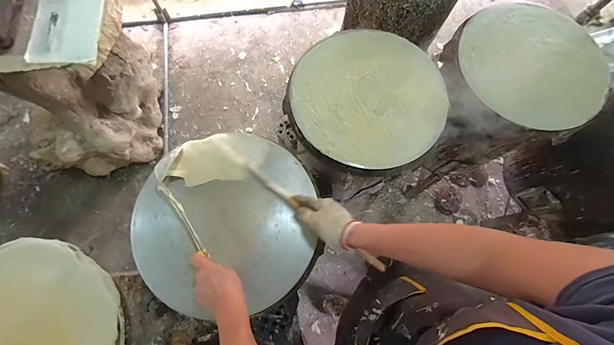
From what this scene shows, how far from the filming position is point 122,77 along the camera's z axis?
3.910ft

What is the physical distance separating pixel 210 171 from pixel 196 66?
1.308m

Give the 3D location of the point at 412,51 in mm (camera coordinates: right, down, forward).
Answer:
(276, -317, 741)

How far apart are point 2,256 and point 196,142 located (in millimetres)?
434

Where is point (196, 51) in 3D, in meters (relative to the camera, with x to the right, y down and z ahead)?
(-0.674, -0.737, 1.730)

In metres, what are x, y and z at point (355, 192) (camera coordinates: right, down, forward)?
(0.171, 0.070, 0.997)

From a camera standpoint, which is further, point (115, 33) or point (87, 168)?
point (87, 168)

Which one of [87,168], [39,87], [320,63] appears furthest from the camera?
[87,168]

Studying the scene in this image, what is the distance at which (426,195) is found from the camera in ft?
5.010

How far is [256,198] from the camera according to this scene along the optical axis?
2.019 ft

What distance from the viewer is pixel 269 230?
60.6 centimetres

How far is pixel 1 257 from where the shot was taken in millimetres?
566

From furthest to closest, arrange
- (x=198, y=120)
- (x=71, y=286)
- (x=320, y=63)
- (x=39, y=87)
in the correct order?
(x=198, y=120) > (x=39, y=87) > (x=320, y=63) > (x=71, y=286)

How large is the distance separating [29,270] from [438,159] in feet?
3.951

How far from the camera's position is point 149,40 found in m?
1.747

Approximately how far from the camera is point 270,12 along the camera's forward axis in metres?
1.820

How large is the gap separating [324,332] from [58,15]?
1555 mm

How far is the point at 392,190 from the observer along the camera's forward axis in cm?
150.8

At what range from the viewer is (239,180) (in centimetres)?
62.4

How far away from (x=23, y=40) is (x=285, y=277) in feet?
3.391

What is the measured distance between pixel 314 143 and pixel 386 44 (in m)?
0.333

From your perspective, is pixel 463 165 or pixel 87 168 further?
pixel 87 168

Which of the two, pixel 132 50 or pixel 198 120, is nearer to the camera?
pixel 132 50
